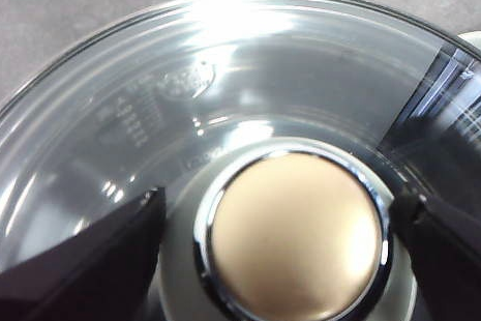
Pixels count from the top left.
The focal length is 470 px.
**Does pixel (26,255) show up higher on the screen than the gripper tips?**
no

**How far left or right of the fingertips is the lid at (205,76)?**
4cm to the left

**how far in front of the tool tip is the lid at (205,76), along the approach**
10cm

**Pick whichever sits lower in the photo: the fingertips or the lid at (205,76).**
the fingertips

